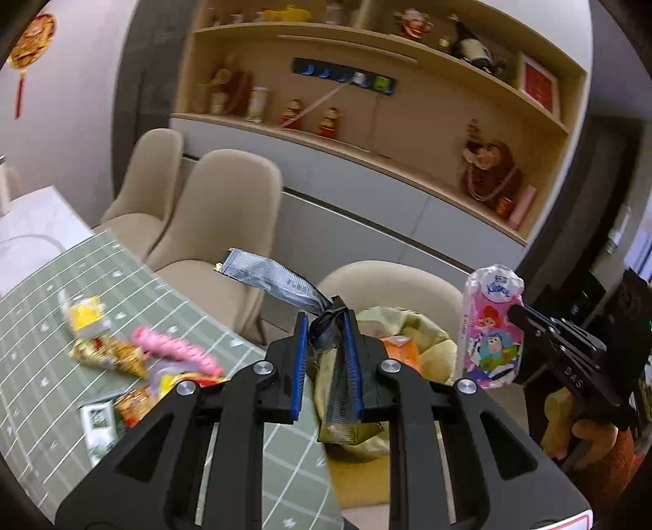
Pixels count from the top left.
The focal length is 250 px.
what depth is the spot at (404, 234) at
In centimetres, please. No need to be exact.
About 85 centimetres.
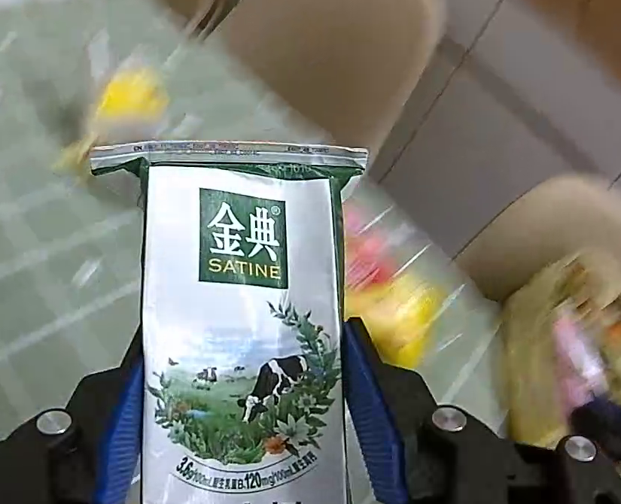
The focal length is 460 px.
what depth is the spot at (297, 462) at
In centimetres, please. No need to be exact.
About 10 centimetres.
